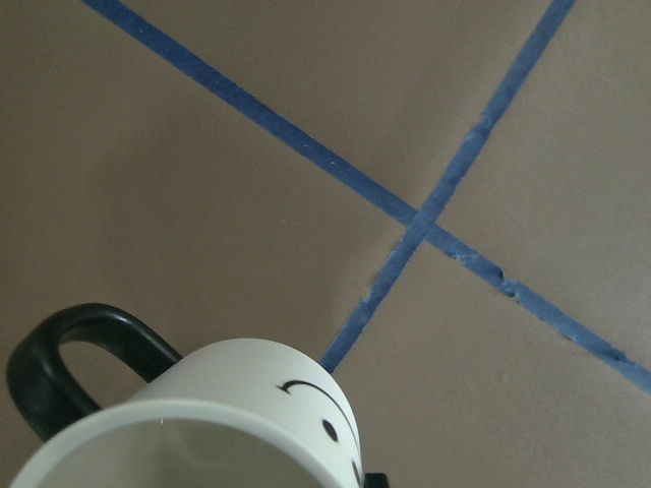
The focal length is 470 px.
Checking: how far is the point at (236, 207) from my camera right now in inches? Return JSON.
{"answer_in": 9.0}
Measure the white mug at (234, 408) to the point at (521, 179), straight line. Answer in inches. Return JSON.
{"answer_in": 7.2}
How far away from the viewer does the point at (577, 323) sit in inches? Return JSON.
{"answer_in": 9.4}
Where in the image do you see the black loop handle, and how far from the camera (in inches)? Return JSON.
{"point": [51, 356], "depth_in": 4.8}
